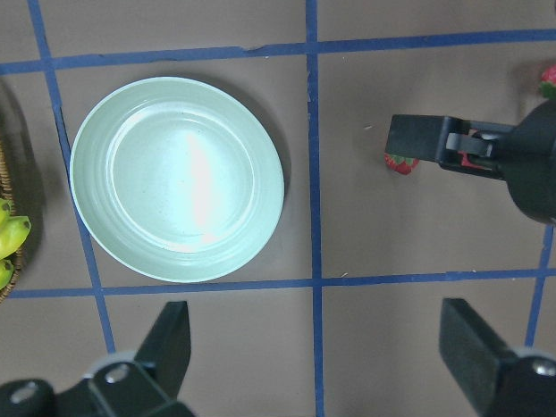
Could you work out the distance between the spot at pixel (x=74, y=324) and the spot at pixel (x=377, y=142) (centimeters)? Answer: 38.7 centimeters.
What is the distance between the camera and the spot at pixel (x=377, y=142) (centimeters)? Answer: 39.7 centimeters.
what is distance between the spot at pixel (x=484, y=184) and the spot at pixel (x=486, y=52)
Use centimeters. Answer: 12.4 centimeters.
